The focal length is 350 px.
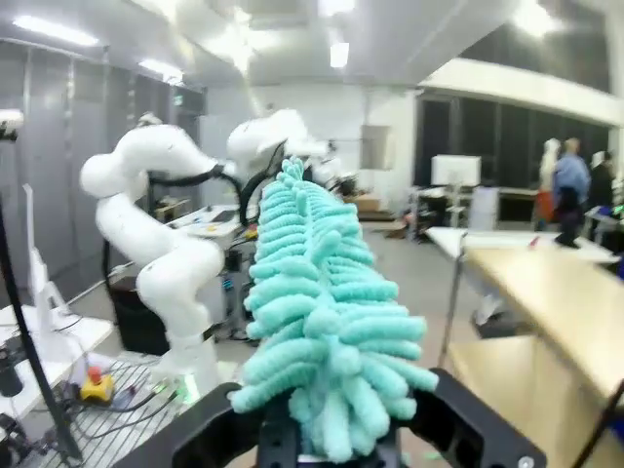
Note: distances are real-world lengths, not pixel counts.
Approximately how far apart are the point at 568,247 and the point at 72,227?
15.426 feet

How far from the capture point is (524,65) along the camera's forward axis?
4.440 metres

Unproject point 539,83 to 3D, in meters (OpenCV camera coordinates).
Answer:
(3.776, -2.657, 4.529)

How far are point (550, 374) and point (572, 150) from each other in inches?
183.89

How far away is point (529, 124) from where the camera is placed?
5.113 meters

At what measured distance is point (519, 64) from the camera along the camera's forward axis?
14.652 feet

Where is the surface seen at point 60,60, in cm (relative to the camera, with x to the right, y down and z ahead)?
(-256.4, -185.6, 255.0)

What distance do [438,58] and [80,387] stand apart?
4.465 m

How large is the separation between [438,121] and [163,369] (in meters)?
5.991

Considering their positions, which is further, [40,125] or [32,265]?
[40,125]

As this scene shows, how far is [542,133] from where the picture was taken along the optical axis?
200.18 inches

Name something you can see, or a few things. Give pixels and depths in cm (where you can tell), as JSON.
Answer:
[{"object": "shelf boards", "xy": [550, 292], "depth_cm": 34.2}, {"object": "duster", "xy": [322, 322]}]

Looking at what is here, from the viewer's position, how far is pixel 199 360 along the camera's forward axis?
81.5cm

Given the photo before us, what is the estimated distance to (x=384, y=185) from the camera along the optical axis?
594.8 centimetres

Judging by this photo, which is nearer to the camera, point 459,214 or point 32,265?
point 32,265

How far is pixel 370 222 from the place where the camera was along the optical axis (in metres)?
2.196

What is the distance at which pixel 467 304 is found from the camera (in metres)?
2.953

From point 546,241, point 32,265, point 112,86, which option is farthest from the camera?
point 112,86
